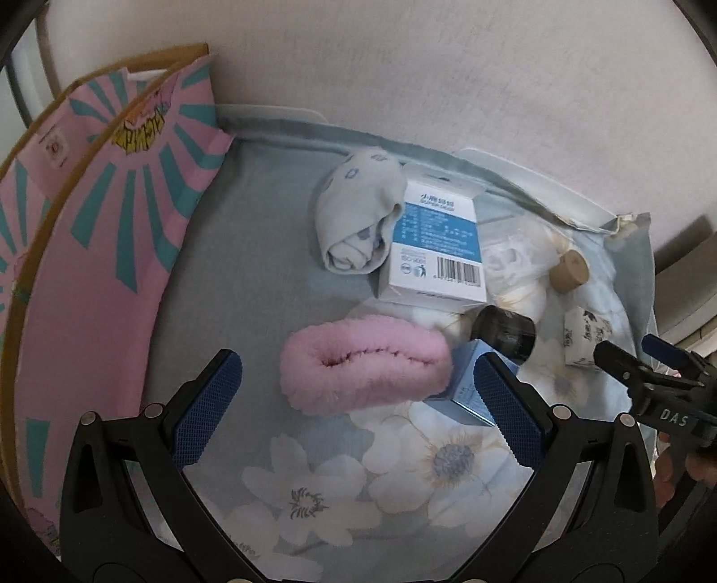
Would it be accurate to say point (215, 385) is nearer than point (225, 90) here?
Yes

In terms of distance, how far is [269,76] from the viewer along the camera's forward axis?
14.5cm

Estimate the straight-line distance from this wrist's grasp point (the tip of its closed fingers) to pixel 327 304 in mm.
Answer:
59

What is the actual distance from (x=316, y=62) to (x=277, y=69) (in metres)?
0.028

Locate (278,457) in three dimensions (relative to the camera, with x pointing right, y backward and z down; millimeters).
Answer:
(-46, -134, 98)

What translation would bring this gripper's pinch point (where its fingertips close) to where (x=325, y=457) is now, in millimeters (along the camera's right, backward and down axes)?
(-19, -8, 64)

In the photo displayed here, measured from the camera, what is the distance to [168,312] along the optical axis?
15.6 cm

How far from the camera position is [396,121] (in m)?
0.173

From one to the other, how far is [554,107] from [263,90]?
214 millimetres

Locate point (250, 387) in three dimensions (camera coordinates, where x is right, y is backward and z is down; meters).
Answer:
(-0.065, -0.150, 0.060)

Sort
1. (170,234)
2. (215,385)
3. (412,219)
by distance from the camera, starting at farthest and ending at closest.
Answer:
(412,219) → (170,234) → (215,385)

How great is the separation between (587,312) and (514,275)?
0.088m

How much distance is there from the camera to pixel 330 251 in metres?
0.179

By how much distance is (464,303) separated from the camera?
0.599 ft

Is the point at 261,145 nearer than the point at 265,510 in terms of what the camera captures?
No

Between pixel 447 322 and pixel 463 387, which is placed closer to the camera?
pixel 463 387

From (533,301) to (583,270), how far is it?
75 mm

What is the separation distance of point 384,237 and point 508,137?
0.129m

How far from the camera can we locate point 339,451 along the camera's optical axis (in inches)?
5.55

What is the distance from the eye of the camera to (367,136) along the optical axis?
0.613 ft

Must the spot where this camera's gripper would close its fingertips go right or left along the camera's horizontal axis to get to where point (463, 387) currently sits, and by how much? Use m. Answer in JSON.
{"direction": "right", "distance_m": 0.056}

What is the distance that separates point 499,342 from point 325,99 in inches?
7.90

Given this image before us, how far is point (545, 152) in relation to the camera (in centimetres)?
16.8

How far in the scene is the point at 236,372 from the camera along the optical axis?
100mm

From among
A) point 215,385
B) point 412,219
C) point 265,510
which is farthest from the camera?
point 412,219

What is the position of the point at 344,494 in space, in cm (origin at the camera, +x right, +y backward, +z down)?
(-0.8, -12.9, 12.2)

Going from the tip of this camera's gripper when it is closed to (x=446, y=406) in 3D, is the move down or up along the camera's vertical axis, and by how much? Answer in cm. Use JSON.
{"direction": "down", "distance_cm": 3.3}
